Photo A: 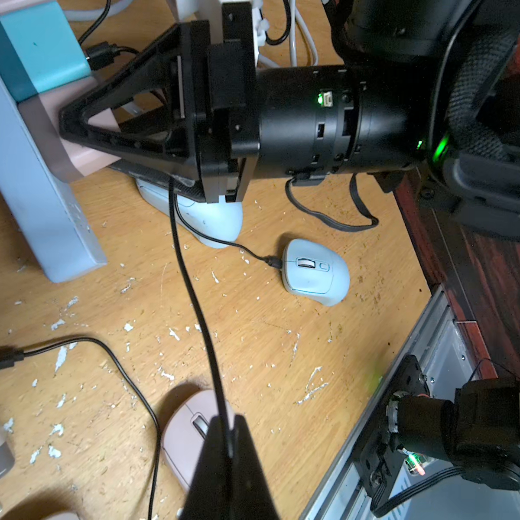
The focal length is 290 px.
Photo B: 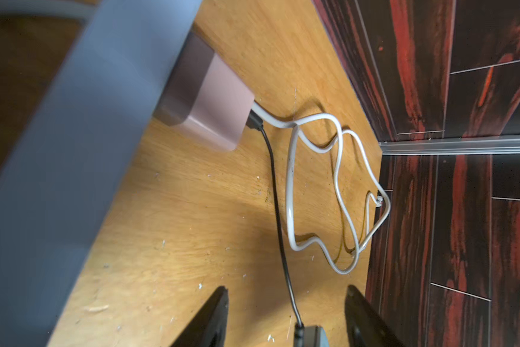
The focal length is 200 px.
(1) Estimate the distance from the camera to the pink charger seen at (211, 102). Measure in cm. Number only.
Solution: 10.5
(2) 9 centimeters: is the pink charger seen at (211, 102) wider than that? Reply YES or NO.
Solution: NO
